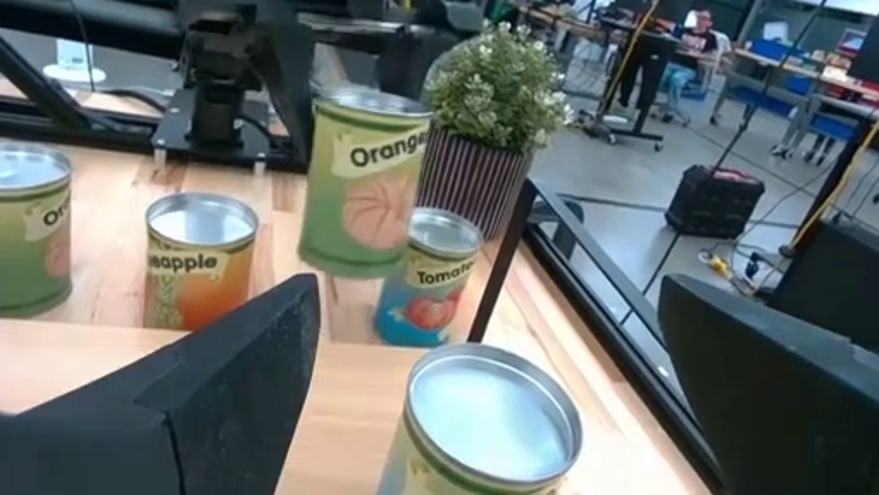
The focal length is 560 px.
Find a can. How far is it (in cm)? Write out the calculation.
Location: (485, 423)
Opposite edges: (400, 424), (581, 424)
Apparent size = 581 - 400 = 181 px
Physical size ≈ 7.0 cm
Depth = focal length * physical size / apparent size = 560 * 7.0 / 181 = 21.7 cm
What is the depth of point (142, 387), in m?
0.062
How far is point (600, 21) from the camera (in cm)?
432.4
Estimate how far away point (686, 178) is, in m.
3.184
